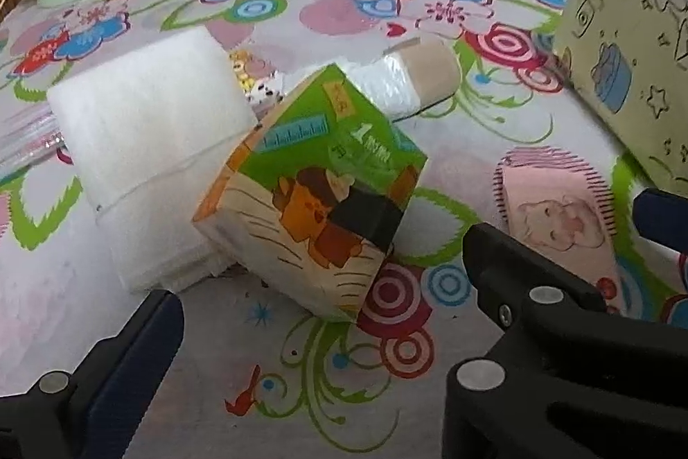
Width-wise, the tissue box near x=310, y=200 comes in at 6 centimetres.
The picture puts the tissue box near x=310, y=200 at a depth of 13 centimetres.
